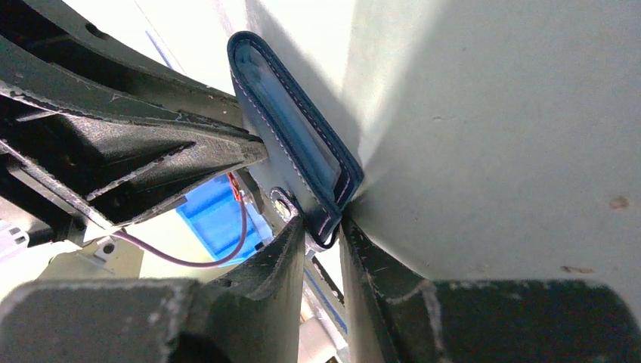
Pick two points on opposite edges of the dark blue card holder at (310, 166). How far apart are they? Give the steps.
Actual size ≈ 6.8 cm
Edge pixels: (231, 73), (340, 215)
Size in pixels = √((340 - 231)² + (215 - 73)²) = 179 px
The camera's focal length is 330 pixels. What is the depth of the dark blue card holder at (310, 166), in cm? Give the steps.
Distance = focal length × actual size / size in pixels = 330 × 6.8 / 179 = 12.5 cm
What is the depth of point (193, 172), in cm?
15.8
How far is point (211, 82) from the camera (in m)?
0.267
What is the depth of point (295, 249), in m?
0.110
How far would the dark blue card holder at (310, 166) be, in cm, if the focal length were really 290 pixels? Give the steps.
Distance = focal length × actual size / size in pixels = 290 × 6.8 / 179 = 11.0 cm
